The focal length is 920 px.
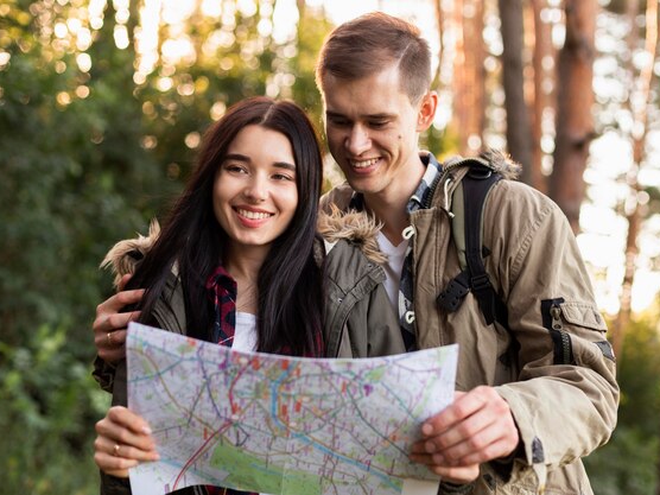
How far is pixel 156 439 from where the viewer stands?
239cm

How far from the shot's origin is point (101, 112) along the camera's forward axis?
10397mm

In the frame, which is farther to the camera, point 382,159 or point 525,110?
point 525,110

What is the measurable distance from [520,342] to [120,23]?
10800 mm

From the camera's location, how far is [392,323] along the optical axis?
2742 mm

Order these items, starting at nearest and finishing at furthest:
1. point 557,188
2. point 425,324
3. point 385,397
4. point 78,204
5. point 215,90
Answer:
point 385,397, point 425,324, point 557,188, point 78,204, point 215,90

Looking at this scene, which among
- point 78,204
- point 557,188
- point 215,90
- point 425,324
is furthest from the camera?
point 215,90

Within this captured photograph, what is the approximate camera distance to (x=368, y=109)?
298cm

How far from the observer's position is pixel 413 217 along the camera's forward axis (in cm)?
286

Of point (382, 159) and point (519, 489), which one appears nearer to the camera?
point (519, 489)

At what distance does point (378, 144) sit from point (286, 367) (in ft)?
3.45

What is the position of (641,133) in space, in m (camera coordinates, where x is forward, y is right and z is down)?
(17.78, 6.03, -2.21)

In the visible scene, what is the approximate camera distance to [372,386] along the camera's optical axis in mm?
2182

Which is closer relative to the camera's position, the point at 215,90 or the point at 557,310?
the point at 557,310

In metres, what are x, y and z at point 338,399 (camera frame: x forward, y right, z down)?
(2.22, 0.02, 0.37)

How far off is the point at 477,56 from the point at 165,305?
19095 millimetres

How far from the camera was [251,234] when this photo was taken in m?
2.84

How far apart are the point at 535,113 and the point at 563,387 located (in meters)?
15.1

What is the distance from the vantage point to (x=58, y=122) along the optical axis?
358 inches

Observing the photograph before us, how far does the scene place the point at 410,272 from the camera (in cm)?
287

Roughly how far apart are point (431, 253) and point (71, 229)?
780 centimetres

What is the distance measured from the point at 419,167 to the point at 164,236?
2.93 ft

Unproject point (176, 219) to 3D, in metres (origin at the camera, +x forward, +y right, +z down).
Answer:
(3.02, -0.50, -0.09)
